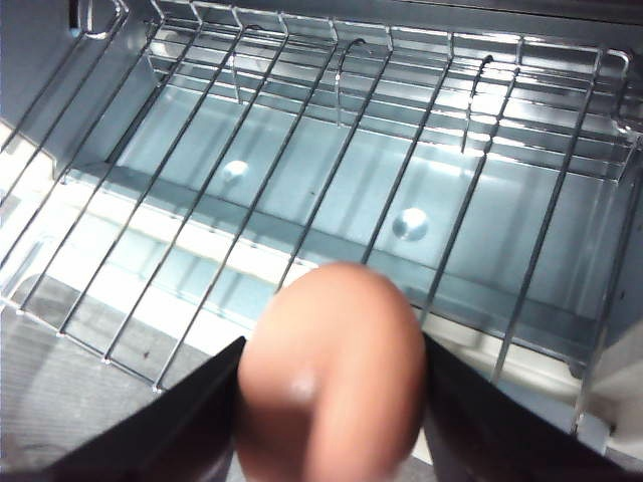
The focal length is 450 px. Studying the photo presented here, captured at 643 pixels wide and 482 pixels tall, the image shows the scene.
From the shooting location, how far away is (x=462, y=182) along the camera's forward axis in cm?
20.6

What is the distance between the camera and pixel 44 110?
22.6 centimetres

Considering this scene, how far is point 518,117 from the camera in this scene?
20.5 centimetres

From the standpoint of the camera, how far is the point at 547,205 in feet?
0.64

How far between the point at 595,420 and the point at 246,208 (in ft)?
0.55

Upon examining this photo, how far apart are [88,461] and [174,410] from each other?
0.02 m

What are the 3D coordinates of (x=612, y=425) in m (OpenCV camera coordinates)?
(0.087, 0.057, 0.140)

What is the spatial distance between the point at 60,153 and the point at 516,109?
0.23 m

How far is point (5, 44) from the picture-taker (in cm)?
20.1

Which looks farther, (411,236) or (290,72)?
(290,72)

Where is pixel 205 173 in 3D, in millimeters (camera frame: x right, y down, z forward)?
(-68, -36, 249)

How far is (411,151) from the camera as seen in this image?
0.19 metres

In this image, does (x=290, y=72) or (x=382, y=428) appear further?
(x=290, y=72)

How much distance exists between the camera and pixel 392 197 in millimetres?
181

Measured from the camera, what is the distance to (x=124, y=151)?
0.27 metres

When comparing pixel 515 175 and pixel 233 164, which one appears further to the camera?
pixel 233 164

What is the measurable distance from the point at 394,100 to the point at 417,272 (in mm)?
89
